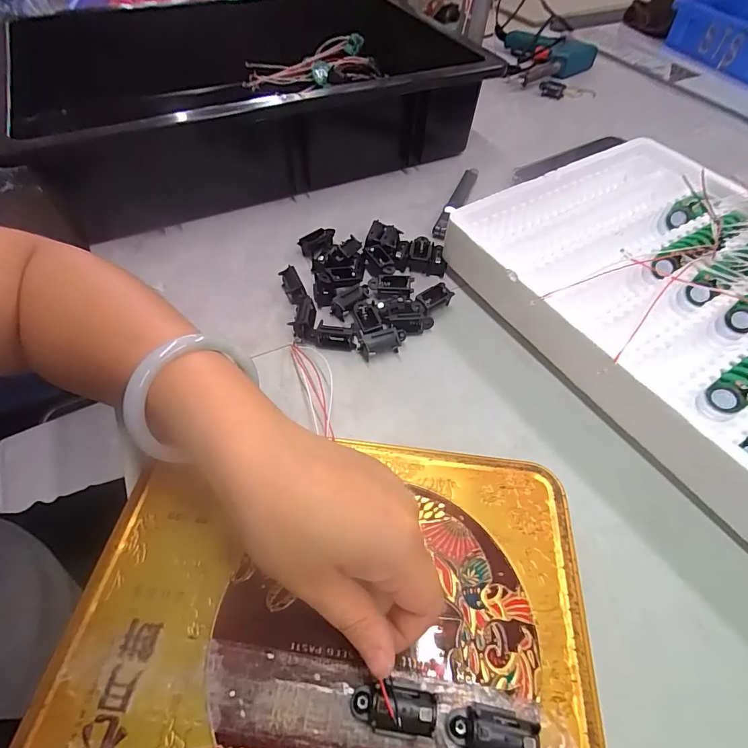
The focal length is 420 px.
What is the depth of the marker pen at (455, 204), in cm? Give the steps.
Edges: (476, 168), (434, 238)
Real size across the view ≈ 8.1 cm
Size in pixels = √((476 − 434)² + (238 − 168)²) = 82 px
Distance = focal length × real size ÷ size in pixels = 420 × 8.1 ÷ 82 = 41.5 cm
